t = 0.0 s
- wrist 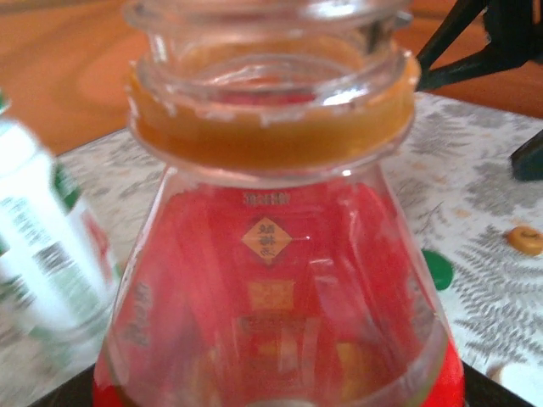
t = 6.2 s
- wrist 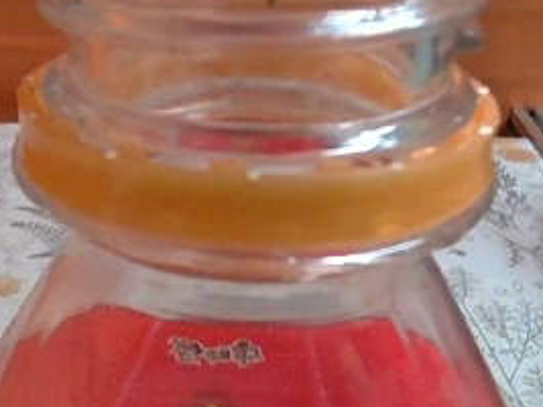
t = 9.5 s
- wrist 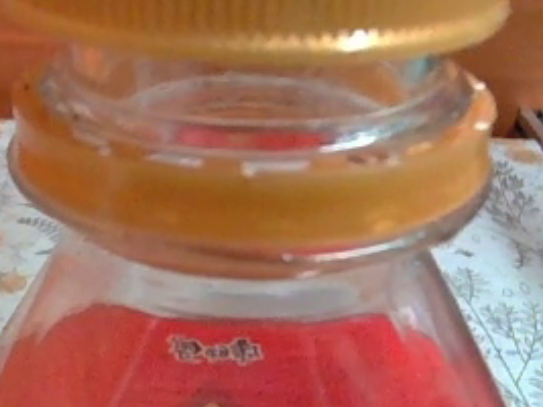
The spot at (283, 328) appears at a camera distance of 0.07m.
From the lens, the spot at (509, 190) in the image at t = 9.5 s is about 0.54m away.
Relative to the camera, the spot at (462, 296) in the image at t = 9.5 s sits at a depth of 0.42m.
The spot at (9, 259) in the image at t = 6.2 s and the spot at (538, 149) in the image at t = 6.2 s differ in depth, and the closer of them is the spot at (9, 259) in the image at t = 6.2 s.
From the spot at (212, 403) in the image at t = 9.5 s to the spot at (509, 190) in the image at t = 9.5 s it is 0.50m.
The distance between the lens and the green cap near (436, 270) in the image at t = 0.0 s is 0.29m.
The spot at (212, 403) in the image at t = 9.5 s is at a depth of 0.07m.
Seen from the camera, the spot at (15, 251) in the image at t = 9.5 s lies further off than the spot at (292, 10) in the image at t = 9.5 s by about 0.38m.
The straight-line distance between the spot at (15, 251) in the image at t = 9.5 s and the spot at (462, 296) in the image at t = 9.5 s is 0.25m.
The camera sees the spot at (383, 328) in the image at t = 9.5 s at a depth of 0.08m.
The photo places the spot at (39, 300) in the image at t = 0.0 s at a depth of 0.17m.
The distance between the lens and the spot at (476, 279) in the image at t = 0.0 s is 0.29m.
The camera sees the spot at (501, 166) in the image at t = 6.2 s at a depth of 0.58m.
